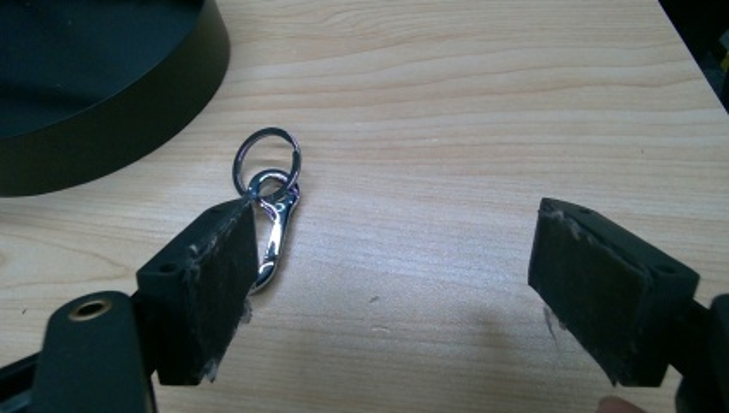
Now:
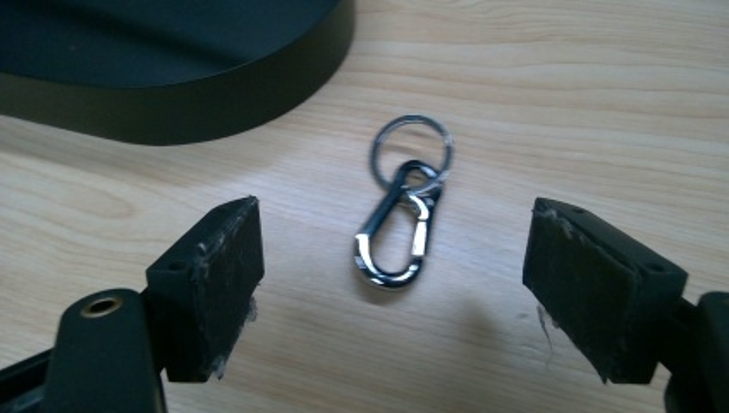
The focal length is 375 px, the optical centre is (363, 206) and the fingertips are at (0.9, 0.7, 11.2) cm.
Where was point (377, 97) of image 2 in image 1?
[246, 118]
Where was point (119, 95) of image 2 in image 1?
out of view
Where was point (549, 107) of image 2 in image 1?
[408, 102]
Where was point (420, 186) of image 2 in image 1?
[276, 193]
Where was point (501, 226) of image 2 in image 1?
[356, 218]
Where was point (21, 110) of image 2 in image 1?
out of view
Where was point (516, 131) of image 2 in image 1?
[375, 129]
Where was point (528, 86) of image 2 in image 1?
[389, 86]
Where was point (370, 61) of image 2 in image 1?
[242, 86]
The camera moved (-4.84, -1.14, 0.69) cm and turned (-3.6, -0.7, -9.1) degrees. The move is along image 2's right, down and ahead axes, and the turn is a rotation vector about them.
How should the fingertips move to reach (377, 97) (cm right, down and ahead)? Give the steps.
Match in image 1: (246, 118)
Lens distortion: small
Corrected for the turn = (246, 118) rotated by (3.6, 0.7, 9.1) degrees = (266, 76)
Disparity in x = 266 - 377 = -111 px
Pixels from centre = 266 - 363 = -97 px
Depth = (focal length * move right - pixels from centre * move ahead) / disparity = (375 * (-4.84) - (-97) * 0.69) / (-111) = (-1815 - (-66.93)) / (-111) = -1748.07 / (-111) = 15.7 cm
Right of the camera = (x - centre x) * depth / focal length = (377 - 363) * 15.7 / 375 = 0.6 cm
Down from the camera = (y - centre y) * depth / focal length = (97 - 206) * 15.7 / 375 = -4.6 cm
From the fingertips = (right, down, depth) - fingertips = (0.6, -4.6, 15.7) - (0.9, 0.7, 11.2) = (-0.3, -5.3, 4.5) cm
Between the fingers? no
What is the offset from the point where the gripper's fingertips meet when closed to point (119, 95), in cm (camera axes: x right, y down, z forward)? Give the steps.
Match in image 1: out of view, so can't triangulate
Depth: about 12.1 cm
Right of the camera = (x - centre x) * depth / focal length = (119 - 363) * 12.1 / 375 = -7.9 cm
Down from the camera = (y - centre y) * depth / focal length = (95 - 206) * 12.1 / 375 = -3.6 cm
From the fingertips = (right, down, depth) - fingertips = (-7.9, -3.6, 12.1) - (0.9, 0.7, 11.2) = (-8.8, -4.3, 0.9) cm
Between the fingers? no
